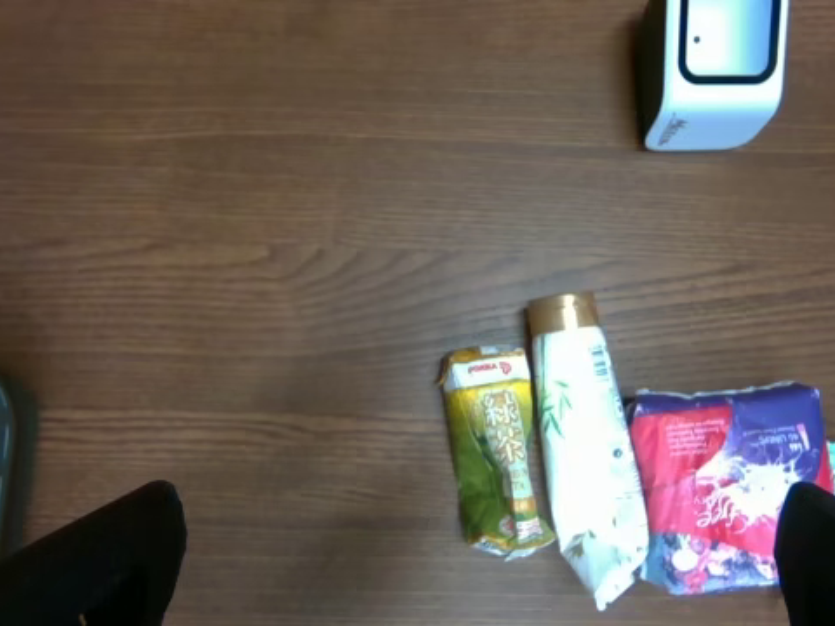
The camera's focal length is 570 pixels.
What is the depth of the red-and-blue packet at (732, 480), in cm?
35.7
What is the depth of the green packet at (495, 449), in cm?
36.9
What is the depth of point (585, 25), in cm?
46.7
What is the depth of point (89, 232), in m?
0.411
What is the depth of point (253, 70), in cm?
43.9
